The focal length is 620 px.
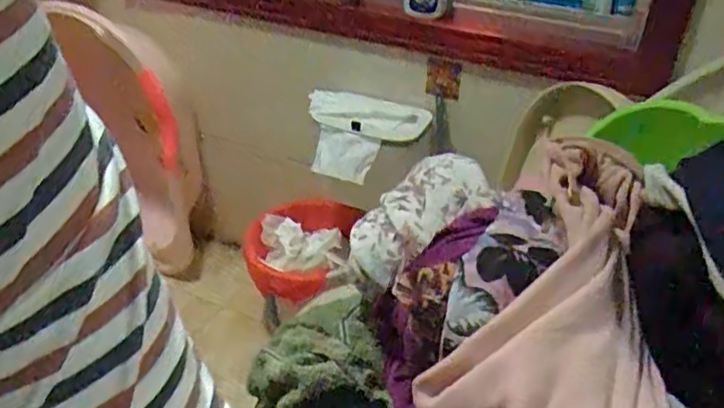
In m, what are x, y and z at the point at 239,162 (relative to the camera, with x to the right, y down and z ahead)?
(-0.333, -0.113, 1.701)

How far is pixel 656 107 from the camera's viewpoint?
0.765 metres

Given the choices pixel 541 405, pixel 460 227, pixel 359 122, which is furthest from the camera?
pixel 359 122

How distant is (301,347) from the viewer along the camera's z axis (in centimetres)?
45.2

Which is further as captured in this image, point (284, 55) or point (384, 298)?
point (284, 55)

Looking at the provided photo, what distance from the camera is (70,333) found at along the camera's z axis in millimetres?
178

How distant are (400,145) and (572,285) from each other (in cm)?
100.4

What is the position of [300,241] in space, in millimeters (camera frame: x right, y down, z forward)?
(-159, 97, 1610)

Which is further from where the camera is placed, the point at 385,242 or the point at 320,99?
the point at 320,99

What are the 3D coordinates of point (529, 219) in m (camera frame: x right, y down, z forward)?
(0.098, 0.009, 0.365)

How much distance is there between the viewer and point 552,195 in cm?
39.5

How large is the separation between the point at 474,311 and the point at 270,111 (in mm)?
1301

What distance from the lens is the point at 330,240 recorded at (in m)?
1.568

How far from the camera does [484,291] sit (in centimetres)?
32.8

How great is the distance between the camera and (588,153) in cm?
44.4

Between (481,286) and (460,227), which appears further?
(460,227)

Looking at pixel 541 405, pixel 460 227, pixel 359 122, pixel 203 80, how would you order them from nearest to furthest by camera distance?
pixel 541 405 → pixel 460 227 → pixel 359 122 → pixel 203 80

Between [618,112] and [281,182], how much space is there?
0.996 m

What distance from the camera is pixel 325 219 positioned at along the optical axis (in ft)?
5.258

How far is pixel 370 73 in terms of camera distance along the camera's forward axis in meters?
1.447

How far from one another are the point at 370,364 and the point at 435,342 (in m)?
0.123

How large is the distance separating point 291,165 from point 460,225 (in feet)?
4.139

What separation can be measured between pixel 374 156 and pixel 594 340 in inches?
40.85
